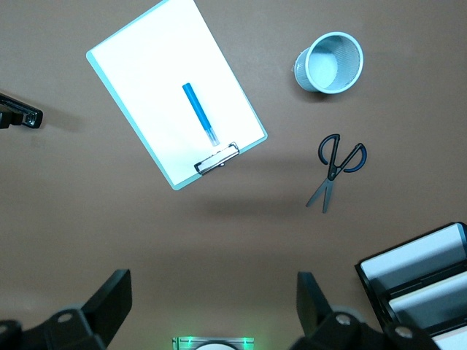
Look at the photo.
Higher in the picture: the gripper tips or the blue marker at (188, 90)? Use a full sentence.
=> In the picture, the blue marker at (188, 90) appears higher than the gripper tips.
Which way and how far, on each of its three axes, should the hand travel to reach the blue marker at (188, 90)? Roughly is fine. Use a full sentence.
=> My fingers reach the blue marker once I move 7cm to the left, 18cm up and 38cm forward.
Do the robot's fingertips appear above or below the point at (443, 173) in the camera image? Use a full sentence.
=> The robot's fingertips appear below the point at (443, 173) in the camera image.
